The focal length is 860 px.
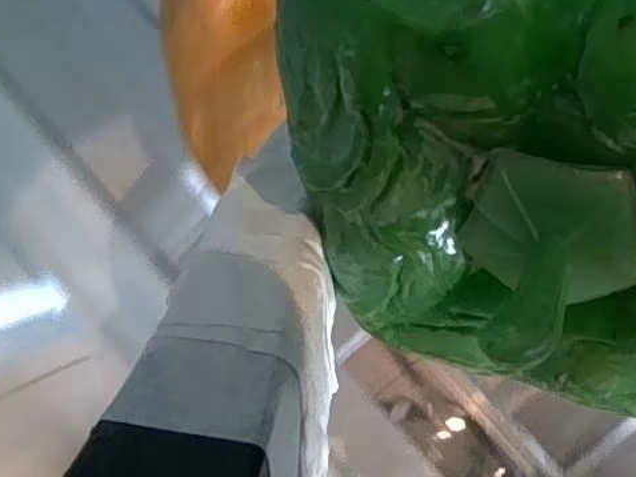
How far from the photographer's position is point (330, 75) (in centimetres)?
9.2

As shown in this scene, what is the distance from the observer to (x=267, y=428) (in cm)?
7.7

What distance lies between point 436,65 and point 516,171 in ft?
0.048

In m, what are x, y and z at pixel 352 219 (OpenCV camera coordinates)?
(0.004, -0.002, 0.099)

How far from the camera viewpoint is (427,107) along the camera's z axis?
0.288ft

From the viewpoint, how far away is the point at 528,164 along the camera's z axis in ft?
0.290

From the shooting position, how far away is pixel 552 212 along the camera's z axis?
0.089m

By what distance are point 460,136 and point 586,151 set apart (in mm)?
13

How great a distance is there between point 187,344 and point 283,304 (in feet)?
0.034

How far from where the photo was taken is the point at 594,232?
0.088m

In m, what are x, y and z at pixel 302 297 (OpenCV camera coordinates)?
(-0.001, 0.006, 0.093)

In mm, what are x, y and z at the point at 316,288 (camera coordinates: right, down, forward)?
(0, 5, 97)

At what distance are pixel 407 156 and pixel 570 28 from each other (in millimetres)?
23

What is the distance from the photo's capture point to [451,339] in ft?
0.339

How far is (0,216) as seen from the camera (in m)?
0.229

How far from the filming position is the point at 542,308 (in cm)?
9.3
